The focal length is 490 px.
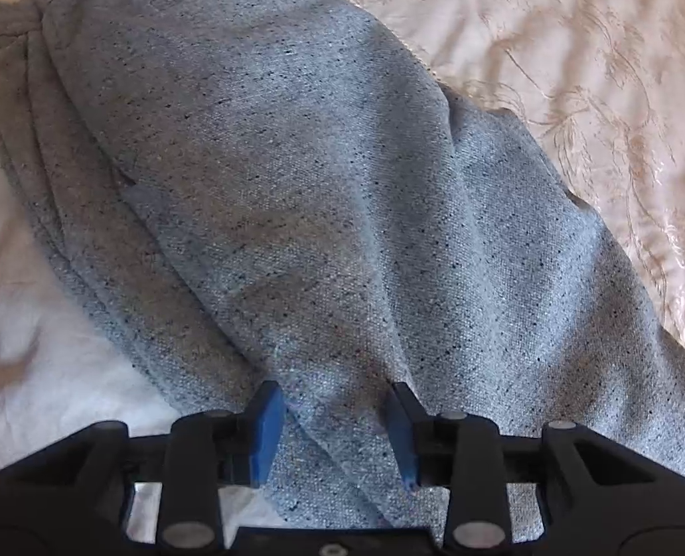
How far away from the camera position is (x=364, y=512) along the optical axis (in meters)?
0.154

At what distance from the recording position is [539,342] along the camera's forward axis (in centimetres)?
21.9

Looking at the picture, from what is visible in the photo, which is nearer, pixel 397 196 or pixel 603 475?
pixel 603 475

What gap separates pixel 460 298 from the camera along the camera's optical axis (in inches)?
8.28

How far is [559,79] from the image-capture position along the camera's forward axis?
1.094 feet

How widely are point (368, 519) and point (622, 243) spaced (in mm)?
247

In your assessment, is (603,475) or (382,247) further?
(382,247)

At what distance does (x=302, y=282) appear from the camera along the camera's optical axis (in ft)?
0.565

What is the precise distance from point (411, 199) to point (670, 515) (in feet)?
0.587

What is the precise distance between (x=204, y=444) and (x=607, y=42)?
48.7cm

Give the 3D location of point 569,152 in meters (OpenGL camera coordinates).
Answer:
(0.153, 0.084, -0.303)

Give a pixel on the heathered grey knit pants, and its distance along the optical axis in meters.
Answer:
[298, 170], 0.207 meters

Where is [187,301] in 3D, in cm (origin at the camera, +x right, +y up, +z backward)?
(-5.6, -0.9, -17.4)

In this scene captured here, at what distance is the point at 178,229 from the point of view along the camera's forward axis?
18.4cm

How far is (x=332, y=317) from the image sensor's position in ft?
0.550

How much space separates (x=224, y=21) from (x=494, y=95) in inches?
6.99

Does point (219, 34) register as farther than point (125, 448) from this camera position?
Yes

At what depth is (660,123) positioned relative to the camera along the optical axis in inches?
14.09

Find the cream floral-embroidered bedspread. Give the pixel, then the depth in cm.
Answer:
[622, 38], 40.7 cm
